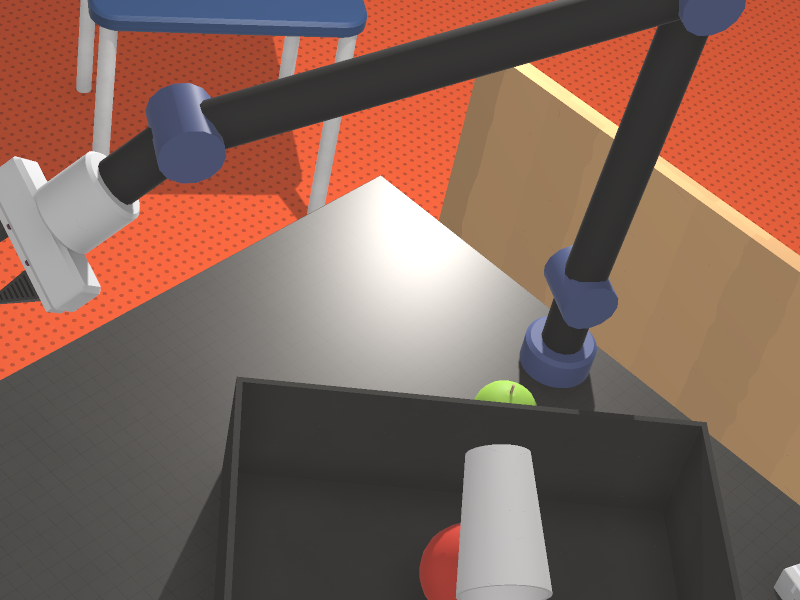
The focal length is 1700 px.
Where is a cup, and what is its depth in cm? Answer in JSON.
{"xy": [501, 528], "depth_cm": 129.2}
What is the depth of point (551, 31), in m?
1.303
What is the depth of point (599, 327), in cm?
186.3
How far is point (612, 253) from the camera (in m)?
1.506
